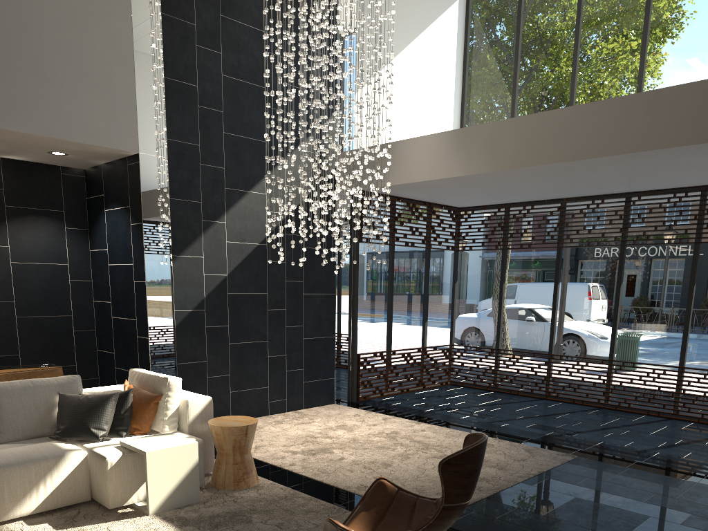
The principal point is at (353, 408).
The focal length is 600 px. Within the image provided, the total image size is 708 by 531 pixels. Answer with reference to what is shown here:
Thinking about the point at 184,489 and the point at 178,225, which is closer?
the point at 184,489

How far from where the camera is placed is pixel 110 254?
6.41 m

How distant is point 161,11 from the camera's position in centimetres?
565

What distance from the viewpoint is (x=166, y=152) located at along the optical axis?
5.90m

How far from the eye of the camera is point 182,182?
6065mm

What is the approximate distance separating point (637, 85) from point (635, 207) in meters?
1.44

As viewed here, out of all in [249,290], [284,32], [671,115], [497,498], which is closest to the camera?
[497,498]

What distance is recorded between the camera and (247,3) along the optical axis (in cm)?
628

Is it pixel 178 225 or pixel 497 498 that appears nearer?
pixel 497 498

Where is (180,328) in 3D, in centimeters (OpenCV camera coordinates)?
(-183, -85, 630)

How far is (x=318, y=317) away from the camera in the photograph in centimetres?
766

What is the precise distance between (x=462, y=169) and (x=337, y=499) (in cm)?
414

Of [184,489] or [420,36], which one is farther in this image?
[420,36]

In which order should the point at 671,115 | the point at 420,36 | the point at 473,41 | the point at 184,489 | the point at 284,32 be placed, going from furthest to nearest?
the point at 473,41 > the point at 420,36 > the point at 284,32 > the point at 671,115 > the point at 184,489

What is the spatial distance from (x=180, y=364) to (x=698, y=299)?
20.1 ft

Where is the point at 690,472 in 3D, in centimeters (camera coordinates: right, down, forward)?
(302, 57, 535)

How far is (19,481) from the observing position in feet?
12.9

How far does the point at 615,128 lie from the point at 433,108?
3.87m

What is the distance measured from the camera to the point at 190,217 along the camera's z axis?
6183 millimetres

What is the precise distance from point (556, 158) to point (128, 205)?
427 cm

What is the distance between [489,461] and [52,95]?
5.01m

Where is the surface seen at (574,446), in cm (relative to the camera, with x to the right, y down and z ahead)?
(227, 39, 614)

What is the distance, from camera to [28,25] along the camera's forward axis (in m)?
4.90
